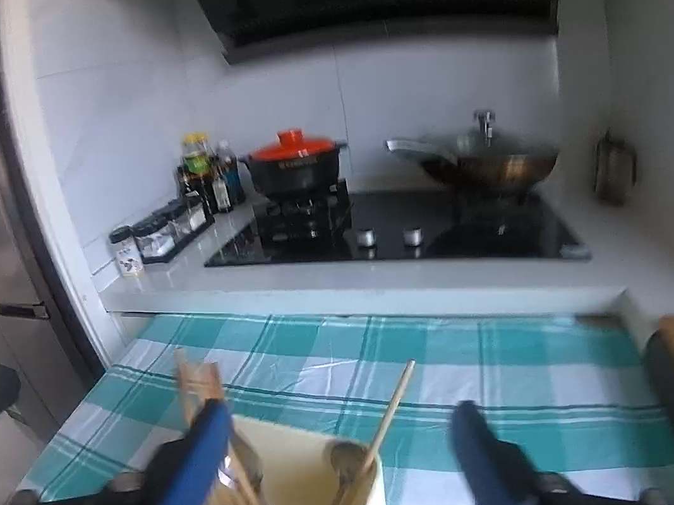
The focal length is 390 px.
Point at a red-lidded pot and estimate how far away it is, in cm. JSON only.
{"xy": [294, 166], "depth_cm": 76.0}
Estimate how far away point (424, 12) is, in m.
0.746
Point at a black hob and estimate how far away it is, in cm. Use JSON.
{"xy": [337, 226], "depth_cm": 83.4}
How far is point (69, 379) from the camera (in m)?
0.903
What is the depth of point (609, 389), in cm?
40.4
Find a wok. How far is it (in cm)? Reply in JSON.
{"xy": [484, 160], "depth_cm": 61.3}
